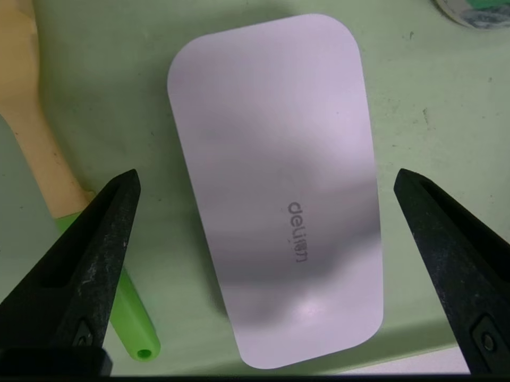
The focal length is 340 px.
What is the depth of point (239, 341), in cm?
13.4
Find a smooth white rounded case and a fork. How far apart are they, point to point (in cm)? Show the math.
Smooth white rounded case: at (277, 186), depth ~ 11.3 cm
Fork: at (33, 148), depth ~ 11.6 cm
Difference across the image ~ 8.4 cm
Depth difference = 11.6 - 11.3 = 0.3 cm
Total distance = sqrt(difference across the image**2 + depth difference**2) = sqrt(8.4**2 + 0.3**2) = 8.4 cm
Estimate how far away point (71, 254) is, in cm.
8.3
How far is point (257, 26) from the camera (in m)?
0.102
